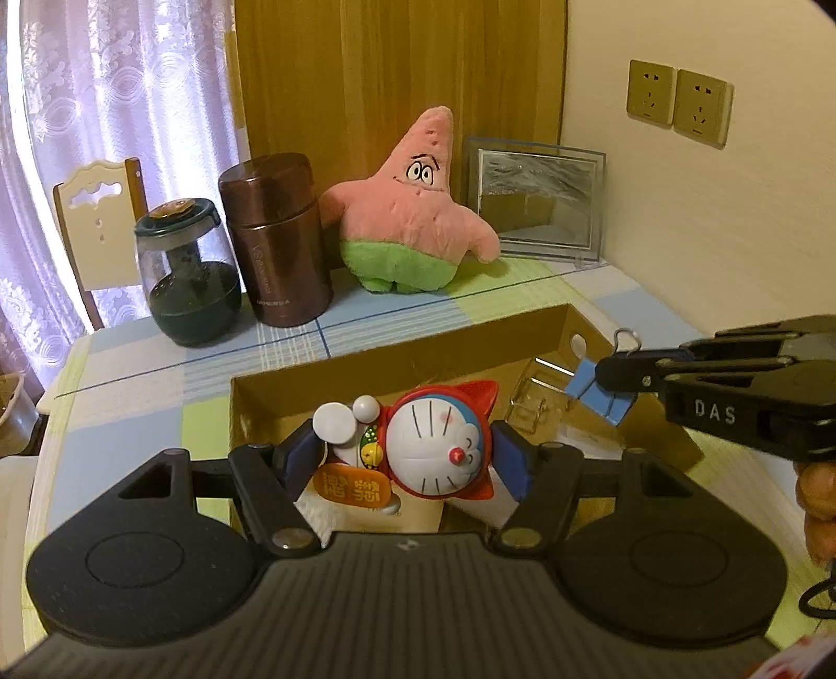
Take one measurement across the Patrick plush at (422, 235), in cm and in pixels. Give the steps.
Actual span ~ 17.4 cm
Edge pixels: (384, 162), (447, 283)
Span in the image = sqrt((447 - 384)**2 + (283 - 162)**2) = 136 px
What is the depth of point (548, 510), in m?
0.068
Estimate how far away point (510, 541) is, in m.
0.059
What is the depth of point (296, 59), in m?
0.372
